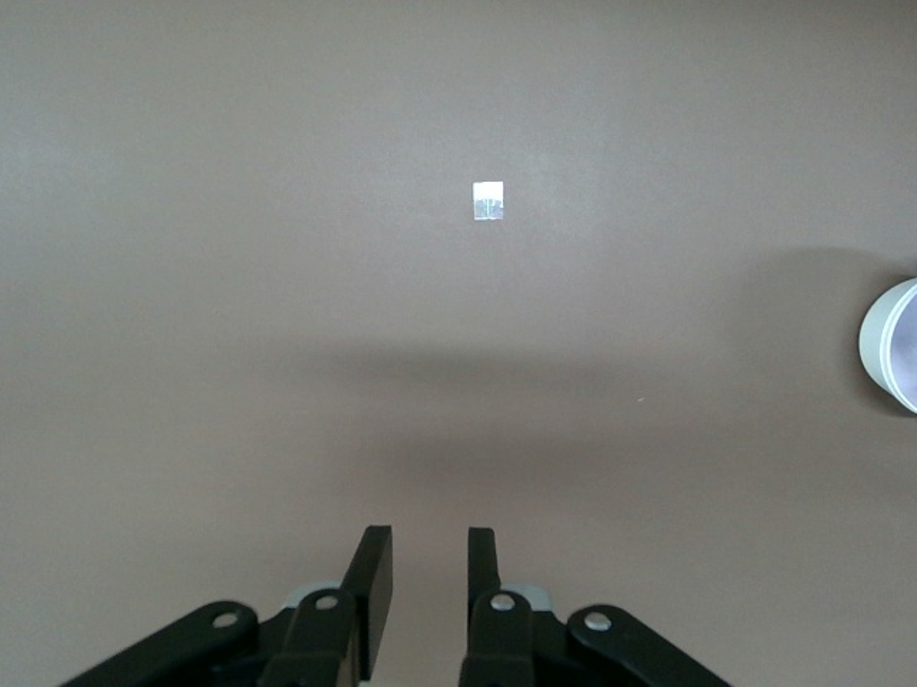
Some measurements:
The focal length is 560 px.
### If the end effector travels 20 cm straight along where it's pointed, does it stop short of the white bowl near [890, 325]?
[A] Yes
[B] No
[A] Yes

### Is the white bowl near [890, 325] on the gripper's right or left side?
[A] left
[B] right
[B] right

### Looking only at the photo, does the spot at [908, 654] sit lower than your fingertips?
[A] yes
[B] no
[A] yes

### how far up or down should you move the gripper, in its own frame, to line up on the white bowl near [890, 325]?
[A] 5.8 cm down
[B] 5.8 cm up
[B] 5.8 cm up

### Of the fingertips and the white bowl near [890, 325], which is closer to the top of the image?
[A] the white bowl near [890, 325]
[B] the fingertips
[A] the white bowl near [890, 325]

